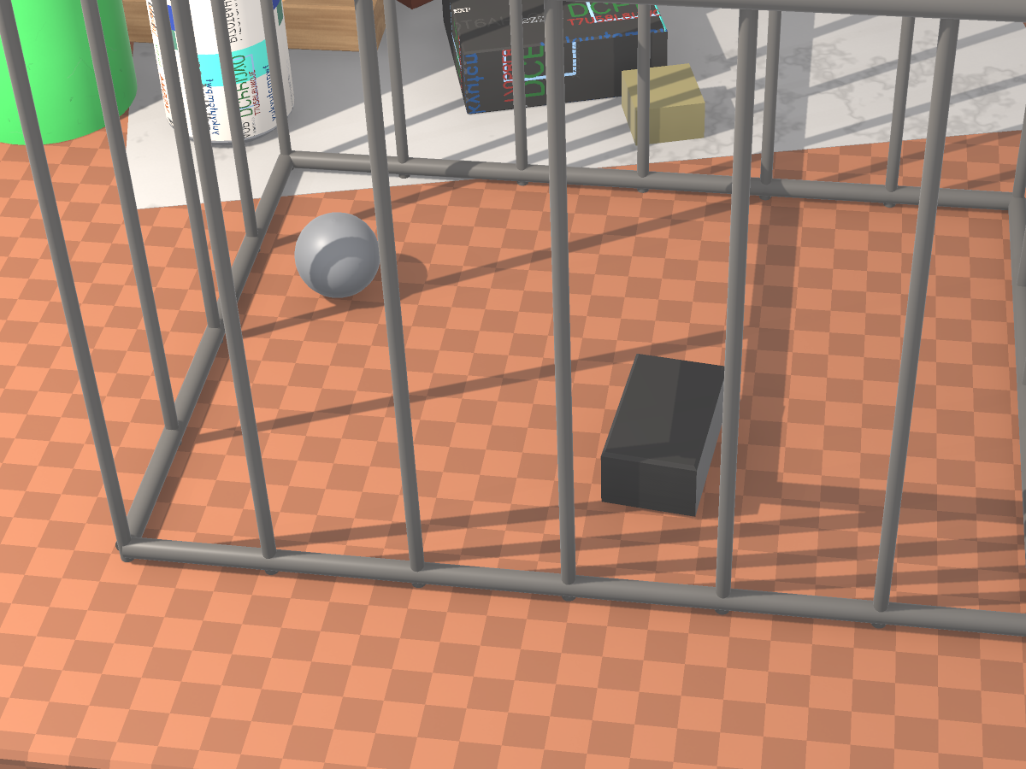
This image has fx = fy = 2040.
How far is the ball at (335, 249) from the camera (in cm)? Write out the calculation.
True size ≈ 3.0 cm
Edge pixels: (330, 212), (342, 296)
Size in pixels = √((342 - 330)² + (296 - 212)²) = 85 px
Distance from the camera = focal length · true size / size in pixels = 2040 · 3.0 / 85 = 72.0 cm
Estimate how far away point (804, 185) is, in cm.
78.1
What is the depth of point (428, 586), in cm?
63.8
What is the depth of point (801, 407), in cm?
69.6
